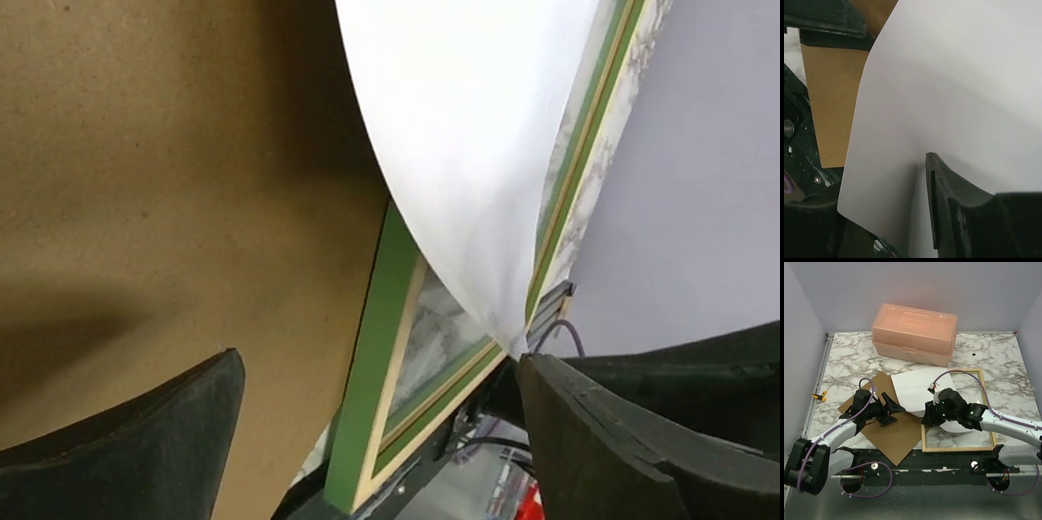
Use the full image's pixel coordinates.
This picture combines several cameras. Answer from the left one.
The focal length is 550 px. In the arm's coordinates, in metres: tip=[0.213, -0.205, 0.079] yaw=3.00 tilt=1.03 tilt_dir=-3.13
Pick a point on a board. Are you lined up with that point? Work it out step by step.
Board: pixel (139, 166)
Spot straight below the gripper: (218, 287)
Gap right in the image ≈ -0.011 m
Gap up in the image ≈ 0.049 m
Image right, in the arm's axes = (cos(yaw), sin(yaw)) = (cos(3.00), sin(3.00)) = (-0.990, 0.141)
Image up, in the arm's axes = (-sin(yaw), cos(yaw)) = (-0.141, -0.990)
Move = gap right × image right + gap up × image up = -0.011 × (-0.990, 0.141) + 0.049 × (-0.141, -0.990) = (0.004, -0.050) m
Target = tip + move = (0.213, -0.205) + (0.004, -0.050) = (0.217, -0.255) m
Distance to move = √(0.004² + (-0.050)²) = 0.050 m
Lined up (within 0.02 m)? 0.050 ≥ 0.02, so no
